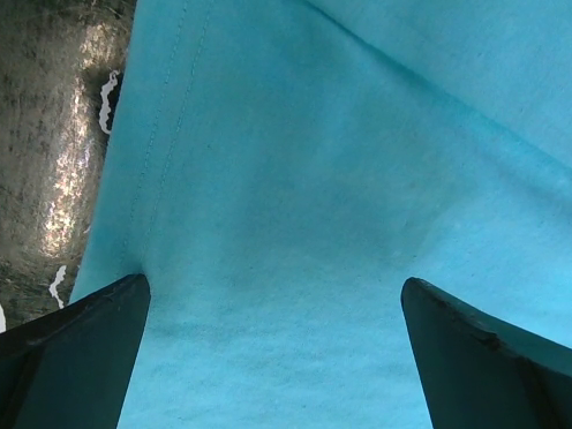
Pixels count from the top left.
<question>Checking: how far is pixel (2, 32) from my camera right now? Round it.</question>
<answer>approximately 0.12 m</answer>
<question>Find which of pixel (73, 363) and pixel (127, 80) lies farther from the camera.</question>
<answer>pixel (127, 80)</answer>
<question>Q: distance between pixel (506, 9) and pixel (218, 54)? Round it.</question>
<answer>approximately 0.08 m</answer>
